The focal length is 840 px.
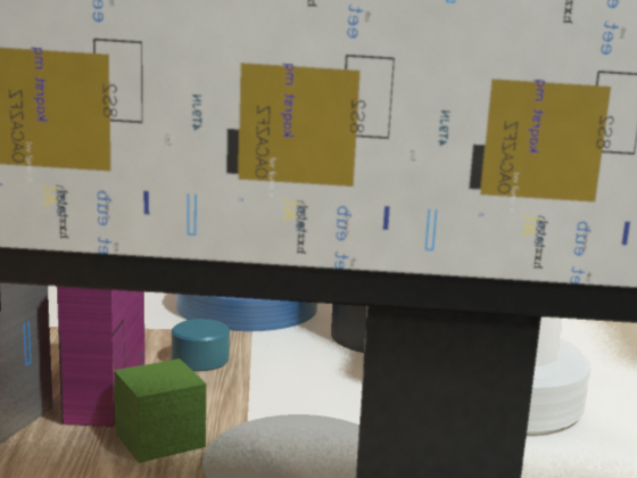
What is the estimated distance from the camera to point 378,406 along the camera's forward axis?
0.895ft

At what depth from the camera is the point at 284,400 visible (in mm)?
507

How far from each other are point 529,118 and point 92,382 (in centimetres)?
30.8

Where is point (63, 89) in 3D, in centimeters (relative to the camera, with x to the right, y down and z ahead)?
(-7.2, -4.2, 24.4)

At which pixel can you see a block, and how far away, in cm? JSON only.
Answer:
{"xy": [159, 410], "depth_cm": 42.8}

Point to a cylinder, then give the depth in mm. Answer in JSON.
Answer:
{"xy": [201, 344], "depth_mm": 536}

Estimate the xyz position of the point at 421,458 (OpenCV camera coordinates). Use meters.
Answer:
(0.034, 0.073, 0.276)

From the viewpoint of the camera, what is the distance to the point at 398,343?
10.50 inches

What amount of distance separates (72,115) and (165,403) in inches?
8.60

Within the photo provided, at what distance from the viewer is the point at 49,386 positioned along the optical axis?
47.8cm

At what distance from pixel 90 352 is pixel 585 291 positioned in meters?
0.291

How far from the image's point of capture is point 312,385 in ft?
1.735

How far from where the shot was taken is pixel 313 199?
247 millimetres

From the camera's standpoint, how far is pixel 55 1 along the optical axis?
0.238 metres

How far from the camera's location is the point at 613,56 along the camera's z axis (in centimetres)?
23.1

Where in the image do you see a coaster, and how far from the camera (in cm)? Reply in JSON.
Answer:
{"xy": [286, 466], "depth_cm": 42.4}

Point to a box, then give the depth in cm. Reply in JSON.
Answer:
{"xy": [96, 349], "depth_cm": 45.3}
